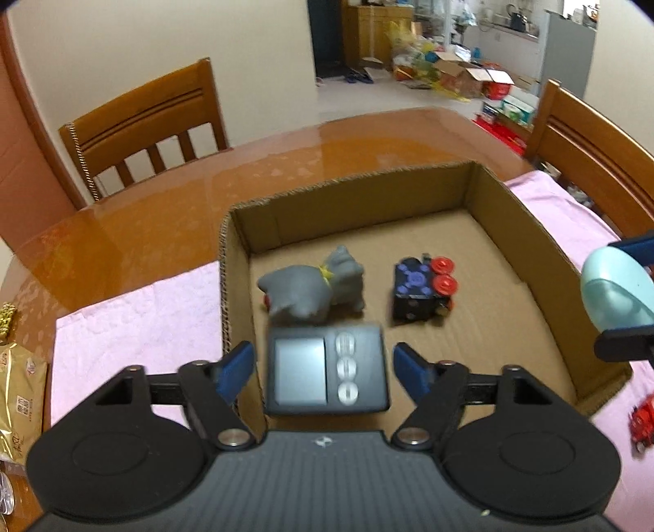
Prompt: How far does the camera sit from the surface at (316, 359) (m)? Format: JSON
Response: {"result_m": 0.145}

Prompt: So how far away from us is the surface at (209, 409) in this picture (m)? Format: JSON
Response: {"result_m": 0.070}

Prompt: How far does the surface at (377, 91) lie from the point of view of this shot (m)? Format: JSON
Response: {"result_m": 2.591}

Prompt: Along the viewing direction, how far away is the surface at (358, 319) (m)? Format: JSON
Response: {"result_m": 0.239}

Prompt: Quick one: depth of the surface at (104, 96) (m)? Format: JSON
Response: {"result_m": 1.227}

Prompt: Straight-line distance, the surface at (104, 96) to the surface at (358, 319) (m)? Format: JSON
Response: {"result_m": 2.001}

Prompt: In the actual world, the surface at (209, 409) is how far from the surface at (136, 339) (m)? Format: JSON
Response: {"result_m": 0.239}

